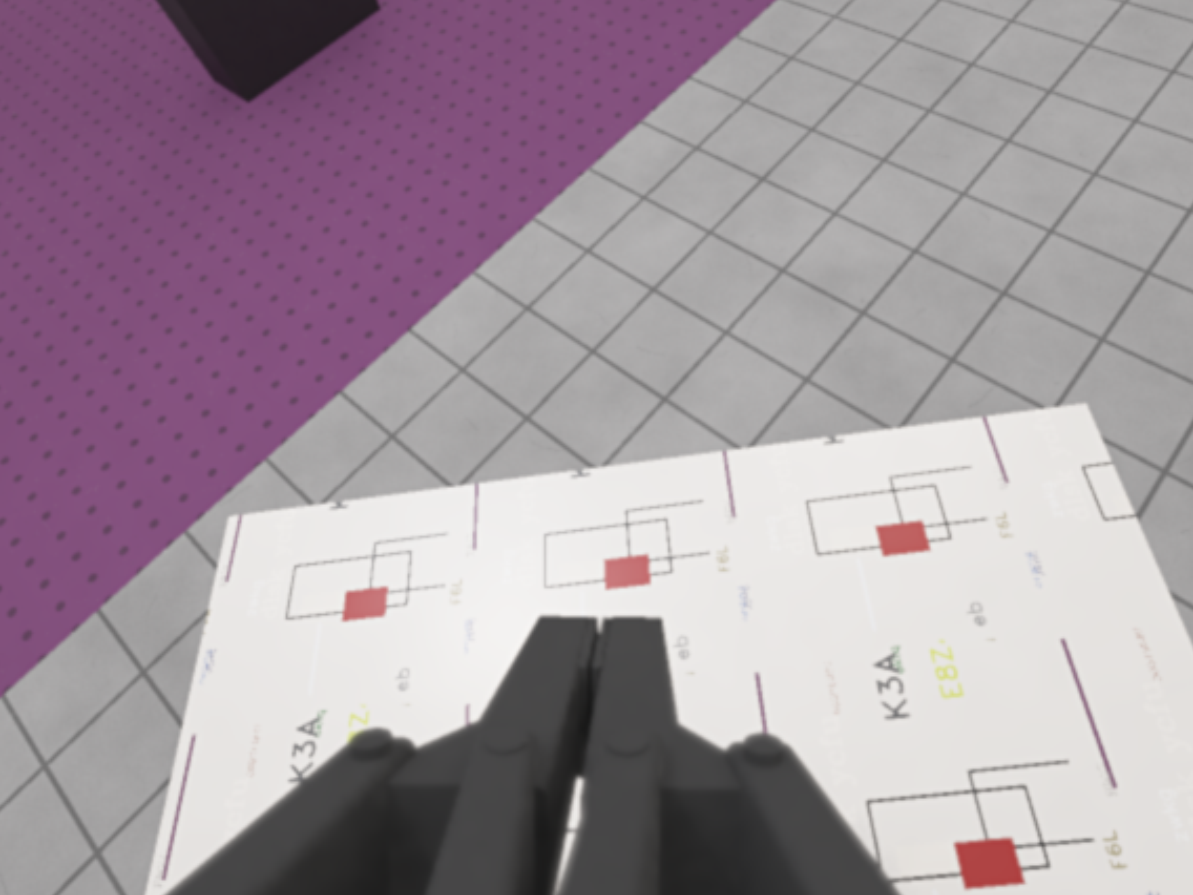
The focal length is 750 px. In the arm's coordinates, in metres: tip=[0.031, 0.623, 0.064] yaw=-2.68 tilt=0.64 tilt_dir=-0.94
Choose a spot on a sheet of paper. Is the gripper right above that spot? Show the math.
Sheet of paper: at (801, 614)
Spot straight below the gripper: (664, 735)
Gap right in the picture: about 0.041 m
Gap up in the picture: about 0.033 m
Picture right, in the arm's axes = (cos(yaw), sin(yaw)) = (cos(-2.68), sin(-2.68)) = (-0.895, -0.445)
Picture up, in the arm's axes = (-sin(yaw), cos(yaw)) = (0.445, -0.895)
Move = gap right * picture right + gap up * picture up = 0.041 * (-0.895, -0.445) + 0.033 * (0.445, -0.895) = (-0.022, -0.048) m
Target = tip + move = (0.031, 0.623) + (-0.022, -0.048) = (0.009, 0.575) m
Length of the move = sqrt((-0.022)^2 + (-0.048)^2) = 0.053 m
Lined up (within 0.02 m)? 0.053 >= 0.02, so no
